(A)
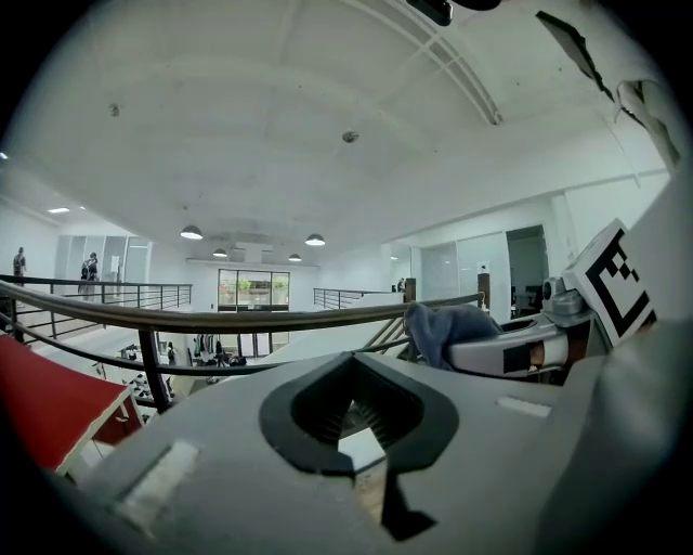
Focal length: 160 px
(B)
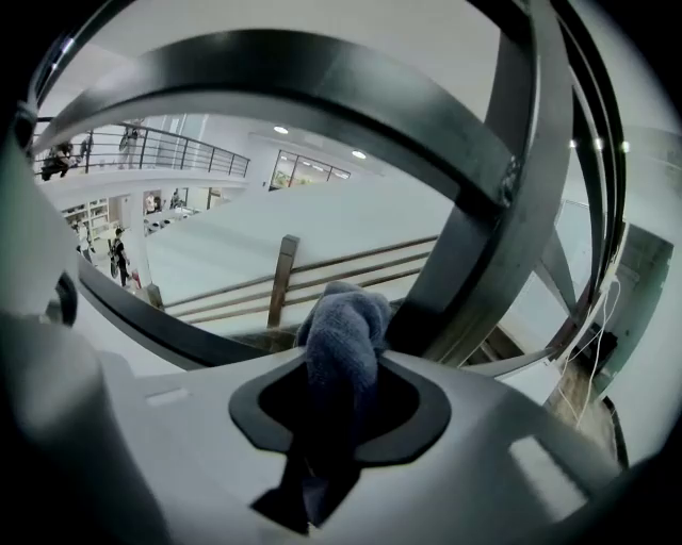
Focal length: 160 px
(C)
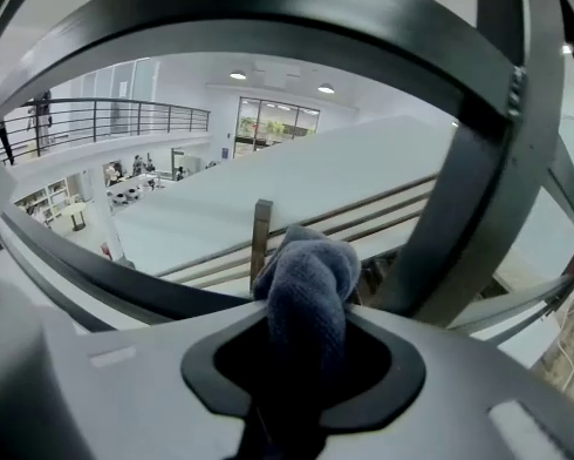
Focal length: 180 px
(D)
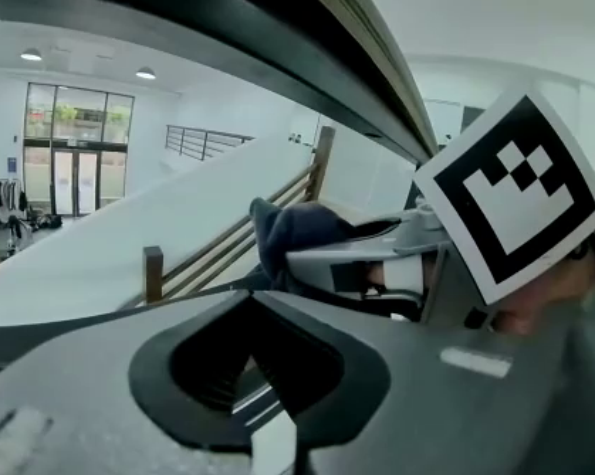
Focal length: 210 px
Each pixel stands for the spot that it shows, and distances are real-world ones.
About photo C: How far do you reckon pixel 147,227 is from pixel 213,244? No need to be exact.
The 3D distance between pixel 147,227 and pixel 213,244 comes to 0.9 metres.
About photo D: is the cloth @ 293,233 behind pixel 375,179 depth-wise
No
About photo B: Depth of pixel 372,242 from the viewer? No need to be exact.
The distance between the lens and pixel 372,242 is 1.5 metres.
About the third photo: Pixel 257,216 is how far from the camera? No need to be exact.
The distance between the lens and pixel 257,216 is 1.6 metres.
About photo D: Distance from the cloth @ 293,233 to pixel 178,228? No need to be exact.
The distance of pixel 178,228 from the cloth @ 293,233 is about 1.7 metres.
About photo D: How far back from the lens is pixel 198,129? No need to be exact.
Relative to the camera, pixel 198,129 sits at a depth of 4.4 metres.
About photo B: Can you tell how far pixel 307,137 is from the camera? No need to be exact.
From where the picture was taken, pixel 307,137 is about 4.4 metres away.
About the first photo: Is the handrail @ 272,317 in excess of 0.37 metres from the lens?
Yes
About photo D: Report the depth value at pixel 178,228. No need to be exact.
The camera's distance to pixel 178,228 comes out to 1.6 metres.
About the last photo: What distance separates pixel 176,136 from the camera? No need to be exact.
The range from the camera to pixel 176,136 is 5.3 metres.
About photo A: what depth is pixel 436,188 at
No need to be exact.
Seen from the camera, pixel 436,188 lies at a depth of 2.3 metres.
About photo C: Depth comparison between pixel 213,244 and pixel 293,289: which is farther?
Between pixel 213,244 and pixel 293,289, the more distant from the lens is pixel 213,244.
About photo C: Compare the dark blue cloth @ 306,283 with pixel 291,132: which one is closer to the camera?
Looking at the dark blue cloth @ 306,283 and pixel 291,132, what sits nearer the lens is the dark blue cloth @ 306,283.
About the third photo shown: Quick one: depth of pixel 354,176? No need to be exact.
The picture puts pixel 354,176 at a depth of 1.4 metres.
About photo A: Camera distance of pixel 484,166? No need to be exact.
The camera is separated from pixel 484,166 by 1.6 metres.
